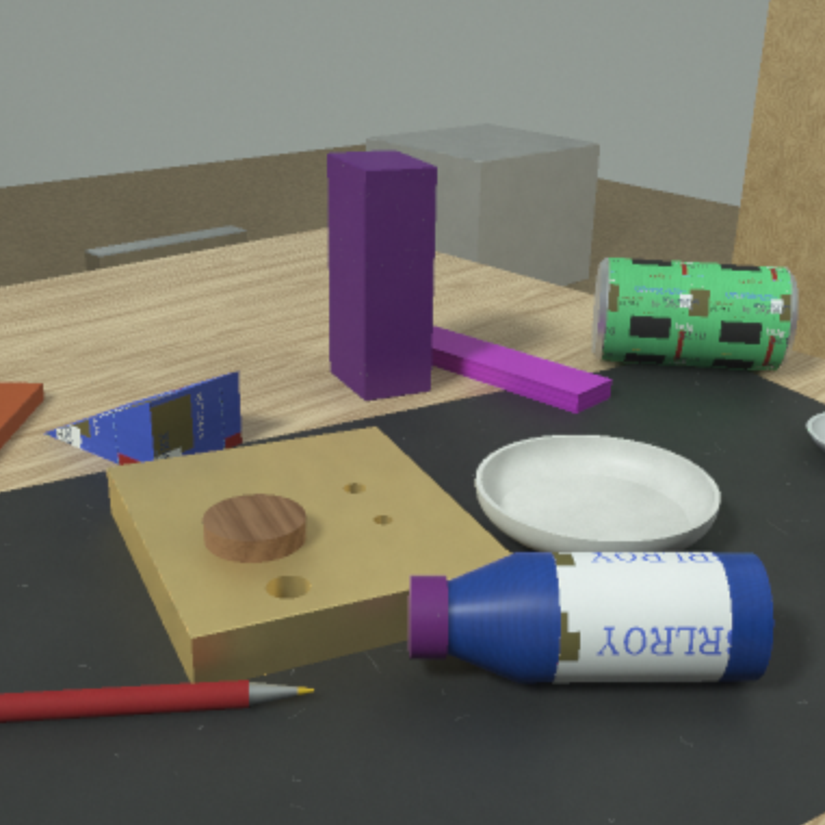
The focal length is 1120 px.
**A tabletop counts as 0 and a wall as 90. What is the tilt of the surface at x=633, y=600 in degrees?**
approx. 44°

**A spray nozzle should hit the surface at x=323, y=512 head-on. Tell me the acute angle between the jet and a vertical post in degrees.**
approx. 0°

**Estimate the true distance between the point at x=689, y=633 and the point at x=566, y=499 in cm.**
approx. 15.6 cm

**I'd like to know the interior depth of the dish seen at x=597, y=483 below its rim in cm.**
approx. 1.6 cm

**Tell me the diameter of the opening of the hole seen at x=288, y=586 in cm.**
approx. 1.7 cm

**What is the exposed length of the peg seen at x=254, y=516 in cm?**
approx. 1.0 cm

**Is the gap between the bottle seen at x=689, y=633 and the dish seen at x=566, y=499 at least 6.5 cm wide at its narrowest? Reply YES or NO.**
NO

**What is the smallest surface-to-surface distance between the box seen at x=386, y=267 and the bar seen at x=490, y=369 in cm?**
approx. 1.5 cm

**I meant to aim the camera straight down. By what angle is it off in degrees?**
approx. 68°

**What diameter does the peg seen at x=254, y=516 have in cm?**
approx. 4.0 cm

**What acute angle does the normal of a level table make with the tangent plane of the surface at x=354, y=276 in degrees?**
approx. 0°

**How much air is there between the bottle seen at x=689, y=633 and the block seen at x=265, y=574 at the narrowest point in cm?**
approx. 0.5 cm

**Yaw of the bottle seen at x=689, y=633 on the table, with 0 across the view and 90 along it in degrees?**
approx. 1°

